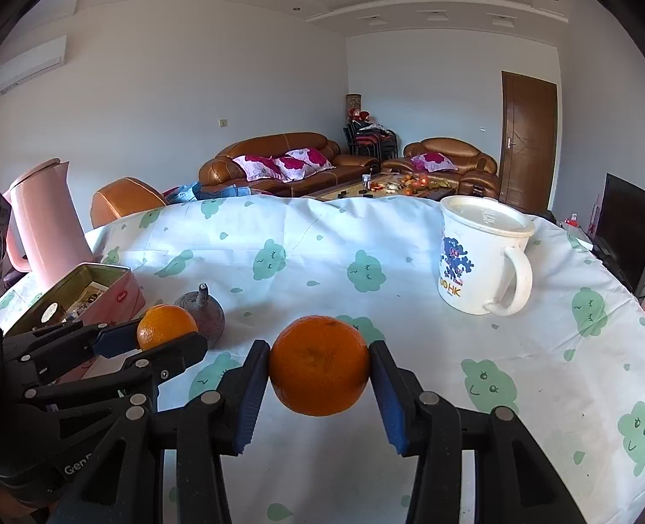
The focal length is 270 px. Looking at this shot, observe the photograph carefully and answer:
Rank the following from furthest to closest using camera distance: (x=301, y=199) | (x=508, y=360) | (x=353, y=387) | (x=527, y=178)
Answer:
(x=527, y=178) > (x=301, y=199) > (x=508, y=360) > (x=353, y=387)

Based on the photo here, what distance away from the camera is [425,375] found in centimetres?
17.3

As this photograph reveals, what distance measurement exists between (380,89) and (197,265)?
4.46m

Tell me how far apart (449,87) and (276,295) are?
4257mm

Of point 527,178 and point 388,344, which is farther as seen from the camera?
point 527,178

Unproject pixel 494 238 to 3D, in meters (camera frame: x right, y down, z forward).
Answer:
(0.140, -0.022, 0.182)

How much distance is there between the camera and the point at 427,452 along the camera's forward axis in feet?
0.16

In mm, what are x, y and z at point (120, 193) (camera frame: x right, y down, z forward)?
(-1091, -395, 1093)

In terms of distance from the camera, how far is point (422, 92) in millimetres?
3245

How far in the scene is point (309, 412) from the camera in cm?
9.8

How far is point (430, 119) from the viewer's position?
11.078 ft

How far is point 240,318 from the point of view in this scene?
0.787 feet

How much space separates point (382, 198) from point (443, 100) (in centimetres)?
402.8

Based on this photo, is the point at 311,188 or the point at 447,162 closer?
the point at 311,188

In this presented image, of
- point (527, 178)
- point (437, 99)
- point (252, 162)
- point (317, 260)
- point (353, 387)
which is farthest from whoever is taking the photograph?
point (437, 99)

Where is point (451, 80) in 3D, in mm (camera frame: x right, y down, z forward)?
(1912, -2731, 2900)

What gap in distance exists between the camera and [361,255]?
321mm

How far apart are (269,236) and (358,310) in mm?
170

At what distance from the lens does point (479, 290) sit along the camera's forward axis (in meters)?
0.21

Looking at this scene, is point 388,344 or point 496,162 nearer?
point 388,344

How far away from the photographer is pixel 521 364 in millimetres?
164

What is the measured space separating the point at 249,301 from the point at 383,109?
174.46 inches

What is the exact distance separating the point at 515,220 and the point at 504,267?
5.6 cm
